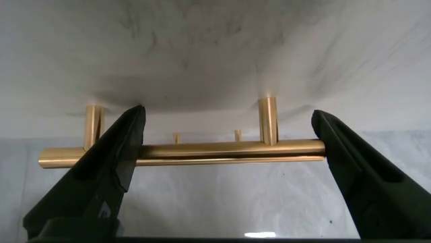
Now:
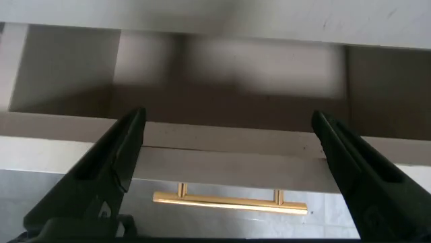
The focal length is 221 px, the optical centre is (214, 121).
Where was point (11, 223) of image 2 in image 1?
out of view
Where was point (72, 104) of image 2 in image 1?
out of view
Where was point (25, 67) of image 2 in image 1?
out of view
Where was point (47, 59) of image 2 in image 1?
out of view
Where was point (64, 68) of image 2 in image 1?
out of view
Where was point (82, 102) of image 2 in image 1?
out of view
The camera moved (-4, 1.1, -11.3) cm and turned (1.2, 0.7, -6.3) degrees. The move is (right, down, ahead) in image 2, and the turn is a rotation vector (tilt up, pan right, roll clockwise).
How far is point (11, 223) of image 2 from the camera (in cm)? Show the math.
In image 1: out of view, so can't triangulate
Estimated depth ≈ 62.8 cm
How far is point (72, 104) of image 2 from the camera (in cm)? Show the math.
In image 1: out of view, so can't triangulate
Estimated depth ≈ 23.5 cm
